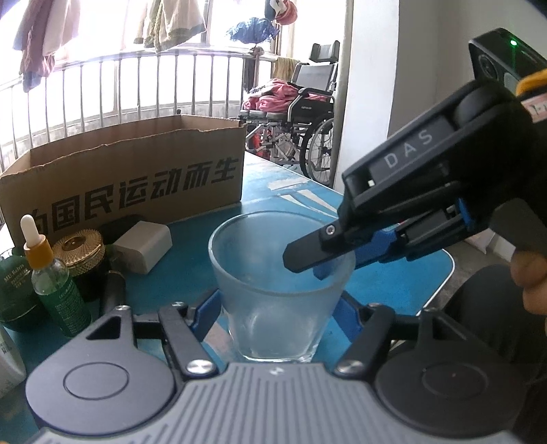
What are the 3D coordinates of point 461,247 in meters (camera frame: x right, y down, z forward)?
(1.143, 0.086, 1.274)

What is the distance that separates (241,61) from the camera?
72.17 inches

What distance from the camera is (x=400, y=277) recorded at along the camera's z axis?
0.803ft

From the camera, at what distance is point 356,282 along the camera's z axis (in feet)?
0.773

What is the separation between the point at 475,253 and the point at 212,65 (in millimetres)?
2317

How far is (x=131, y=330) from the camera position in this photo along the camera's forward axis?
0.241 feet

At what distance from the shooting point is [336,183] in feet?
4.998

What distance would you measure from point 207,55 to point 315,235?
2.138 meters

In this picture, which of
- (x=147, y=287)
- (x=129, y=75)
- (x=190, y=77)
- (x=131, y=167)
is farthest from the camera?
(x=190, y=77)

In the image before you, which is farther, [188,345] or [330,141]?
[330,141]

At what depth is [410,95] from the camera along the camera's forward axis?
1.033 metres

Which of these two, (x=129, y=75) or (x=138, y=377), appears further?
(x=129, y=75)

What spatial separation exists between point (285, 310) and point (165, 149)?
23.2 centimetres

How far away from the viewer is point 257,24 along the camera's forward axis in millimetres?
1334

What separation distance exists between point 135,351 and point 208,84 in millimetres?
2218

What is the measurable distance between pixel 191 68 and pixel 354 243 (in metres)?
2.133

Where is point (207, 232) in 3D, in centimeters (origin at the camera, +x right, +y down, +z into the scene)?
(-8.3, -0.2, 29.6)

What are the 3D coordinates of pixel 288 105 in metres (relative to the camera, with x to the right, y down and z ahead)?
(0.073, -0.772, 1.386)

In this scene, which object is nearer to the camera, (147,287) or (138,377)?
(138,377)

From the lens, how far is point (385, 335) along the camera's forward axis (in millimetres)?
76

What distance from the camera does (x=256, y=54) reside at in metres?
1.812

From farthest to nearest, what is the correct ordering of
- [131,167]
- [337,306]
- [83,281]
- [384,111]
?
[384,111]
[131,167]
[83,281]
[337,306]

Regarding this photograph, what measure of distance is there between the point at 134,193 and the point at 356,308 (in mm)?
255
